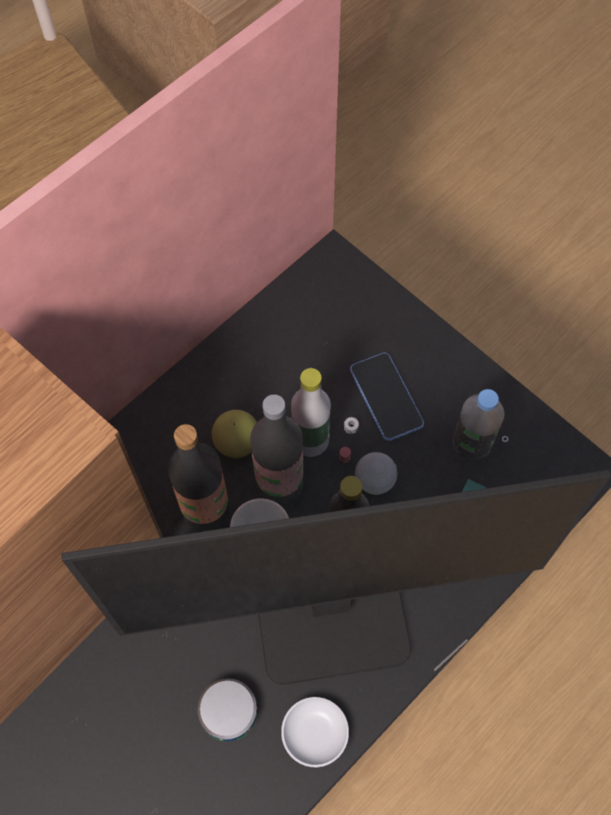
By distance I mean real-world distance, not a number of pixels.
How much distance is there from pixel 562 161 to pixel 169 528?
162.5cm

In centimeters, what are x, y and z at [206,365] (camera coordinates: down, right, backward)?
(-7.1, -16.8, -177.0)

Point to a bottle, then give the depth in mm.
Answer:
(312, 413), 1560 mm

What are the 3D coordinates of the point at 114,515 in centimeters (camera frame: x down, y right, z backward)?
(14.0, -24.8, -135.3)

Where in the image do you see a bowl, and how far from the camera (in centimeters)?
[315, 731], 151.6 centimeters

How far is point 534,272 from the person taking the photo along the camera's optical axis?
8.478 feet

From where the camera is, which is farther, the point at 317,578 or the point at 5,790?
the point at 5,790

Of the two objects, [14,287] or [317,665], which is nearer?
[14,287]

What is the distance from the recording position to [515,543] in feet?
4.396

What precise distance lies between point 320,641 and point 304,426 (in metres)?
0.324

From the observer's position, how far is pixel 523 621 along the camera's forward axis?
2223 mm

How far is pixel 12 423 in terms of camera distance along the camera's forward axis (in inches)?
47.67

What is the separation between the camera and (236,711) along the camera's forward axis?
149.9 centimetres

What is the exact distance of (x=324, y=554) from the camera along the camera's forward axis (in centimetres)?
124.9

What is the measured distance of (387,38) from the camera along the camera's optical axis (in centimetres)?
286.9

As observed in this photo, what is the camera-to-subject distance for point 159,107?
128.1 cm

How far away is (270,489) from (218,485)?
11.8 cm

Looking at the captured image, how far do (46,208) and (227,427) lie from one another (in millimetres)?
517

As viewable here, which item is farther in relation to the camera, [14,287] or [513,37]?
[513,37]
